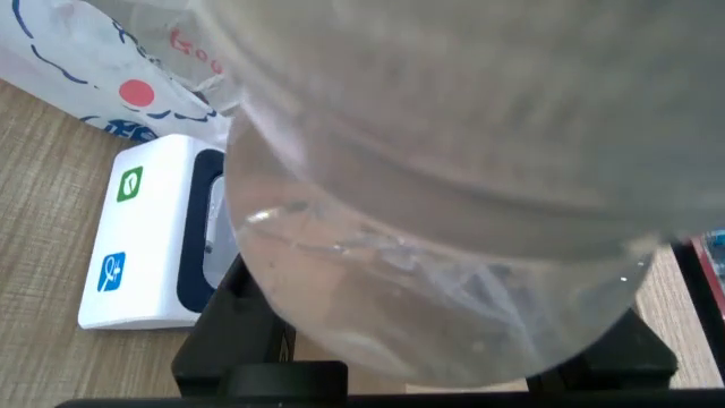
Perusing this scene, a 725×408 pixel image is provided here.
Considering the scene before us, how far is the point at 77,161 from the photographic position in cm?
19.4

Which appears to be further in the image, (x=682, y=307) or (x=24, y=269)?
(x=682, y=307)

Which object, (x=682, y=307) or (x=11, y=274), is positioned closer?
(x=11, y=274)

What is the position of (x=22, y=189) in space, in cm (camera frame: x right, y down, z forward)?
(-15.9, -0.6, 16.9)

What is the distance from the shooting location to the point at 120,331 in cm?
19.5

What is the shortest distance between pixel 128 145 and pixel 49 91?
0.161 ft

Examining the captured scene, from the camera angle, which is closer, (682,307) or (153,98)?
(153,98)

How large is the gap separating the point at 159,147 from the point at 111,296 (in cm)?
7.8

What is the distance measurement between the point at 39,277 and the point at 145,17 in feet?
0.56

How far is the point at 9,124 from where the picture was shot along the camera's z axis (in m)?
0.17

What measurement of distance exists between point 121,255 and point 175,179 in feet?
0.15

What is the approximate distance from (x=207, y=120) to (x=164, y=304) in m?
0.10

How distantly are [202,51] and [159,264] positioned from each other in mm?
174

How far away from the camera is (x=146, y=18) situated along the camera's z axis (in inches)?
9.39

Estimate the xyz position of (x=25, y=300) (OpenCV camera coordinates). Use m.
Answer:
(-0.150, 0.043, 0.162)

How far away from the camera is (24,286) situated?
163 mm

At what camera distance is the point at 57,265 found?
17.6 centimetres

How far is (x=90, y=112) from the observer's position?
190 mm

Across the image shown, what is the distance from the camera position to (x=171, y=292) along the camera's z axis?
6.62 inches

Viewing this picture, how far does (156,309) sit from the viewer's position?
163 millimetres

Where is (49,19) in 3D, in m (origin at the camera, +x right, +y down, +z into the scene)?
(-0.132, -0.077, 0.153)
